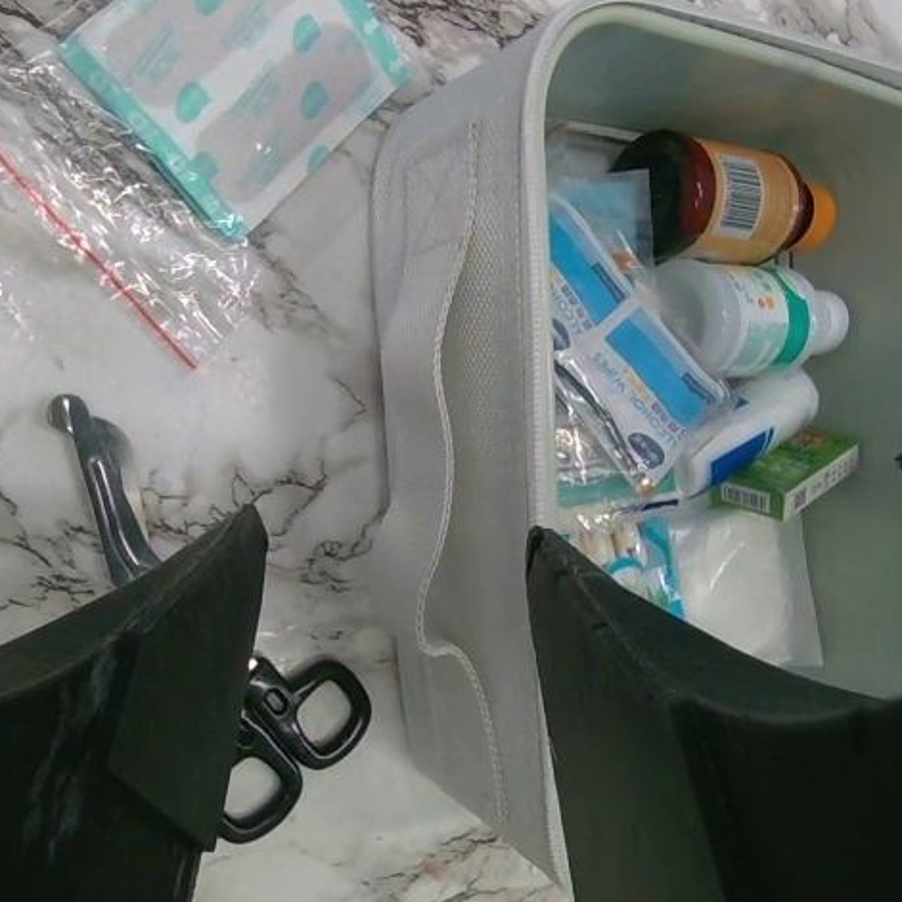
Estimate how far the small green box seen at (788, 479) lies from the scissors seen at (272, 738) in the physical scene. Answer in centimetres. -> 22
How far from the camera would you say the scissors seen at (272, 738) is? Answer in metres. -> 0.24
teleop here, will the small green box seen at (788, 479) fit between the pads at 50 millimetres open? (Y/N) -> Y
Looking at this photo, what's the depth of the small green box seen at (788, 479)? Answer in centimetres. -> 30
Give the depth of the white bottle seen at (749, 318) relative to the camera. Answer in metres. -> 0.27
